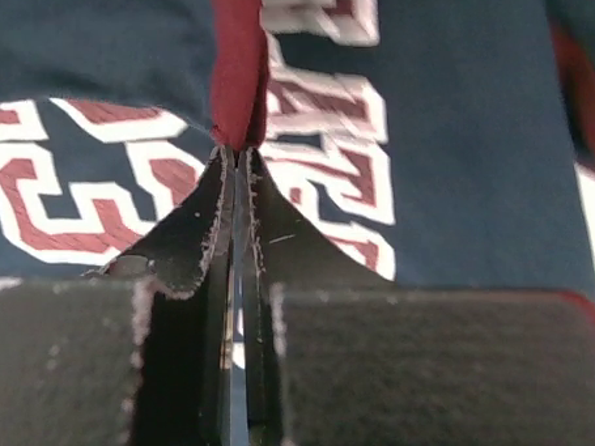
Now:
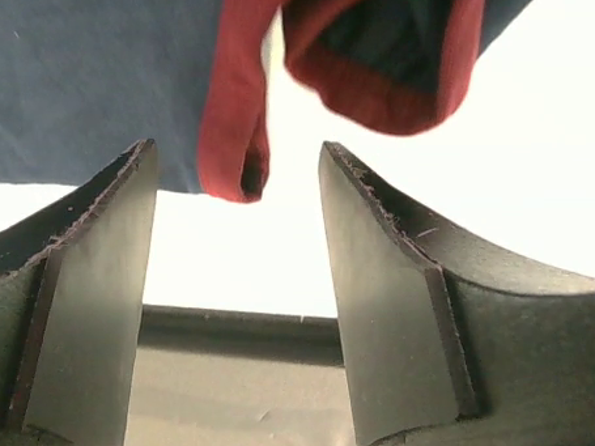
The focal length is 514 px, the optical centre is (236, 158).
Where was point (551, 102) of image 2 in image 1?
out of view
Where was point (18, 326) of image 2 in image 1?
on the gripper
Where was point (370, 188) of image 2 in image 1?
on the gripper
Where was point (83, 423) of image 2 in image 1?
on the gripper
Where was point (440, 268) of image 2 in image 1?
on the gripper
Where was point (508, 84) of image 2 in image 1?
out of view
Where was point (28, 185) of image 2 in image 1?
out of view
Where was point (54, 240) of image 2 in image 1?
on the gripper
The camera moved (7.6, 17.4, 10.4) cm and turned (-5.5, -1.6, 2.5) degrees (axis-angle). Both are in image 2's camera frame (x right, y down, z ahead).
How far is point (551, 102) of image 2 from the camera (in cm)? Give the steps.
In image 1: out of view, so can't triangulate
Estimated depth: about 13.2 cm
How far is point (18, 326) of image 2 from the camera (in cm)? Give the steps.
In image 1: it moves with the camera, so can't triangulate
Estimated depth: about 6.7 cm
